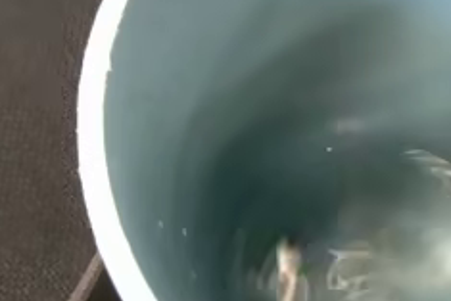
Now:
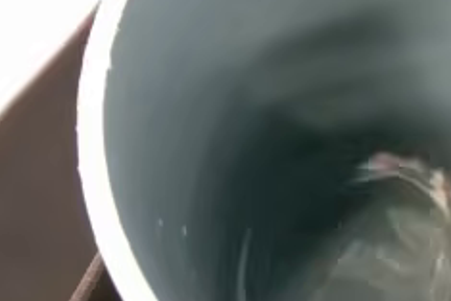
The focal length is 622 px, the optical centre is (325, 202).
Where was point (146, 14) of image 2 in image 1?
on the gripper
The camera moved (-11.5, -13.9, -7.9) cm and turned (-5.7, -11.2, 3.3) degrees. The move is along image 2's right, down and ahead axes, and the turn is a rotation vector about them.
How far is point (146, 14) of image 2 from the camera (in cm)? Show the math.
Match in image 1: it moves with the camera, so can't triangulate
Depth by eye ≈ 6.8 cm
